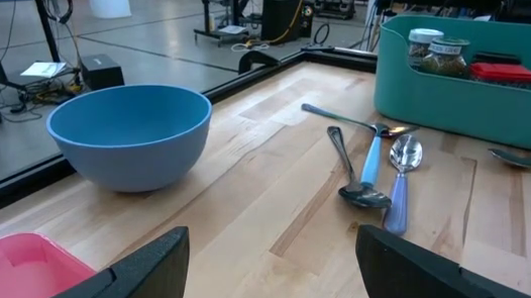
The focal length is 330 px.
Report the horizontal and vertical correction that brings the gripper in line with the small jar at (442,63). Answer in a sentence.

The end effector points straight at the small jar at (442,63) after shifting 245 millimetres to the right and 57 millimetres up.

Would the gripper still be short of the blue bowl at (128,131) after advancing 650 millimetres in the direction it points?

No.

Which way is the blue bowl at (128,131) from the fingertips, left or right, and how far? Answer in a sentence.

Measured left/right from the fingertips, the blue bowl at (128,131) sits 144 millimetres to the left.

Forward distance along the tool axis, fingertips to the small jar at (442,63)? Answer in a sentence.

The forward offset of the small jar at (442,63) from the gripper's fingertips along the tool axis is 354 millimetres.

How far ahead of the fingertips, in the direction they point, is the green bin at (506,114)? Answer in a sentence.

The approach-axis offset between the TCP and the green bin at (506,114) is 299 millimetres.

does the gripper need to shift left to line up with the green bin at (506,114)

No.

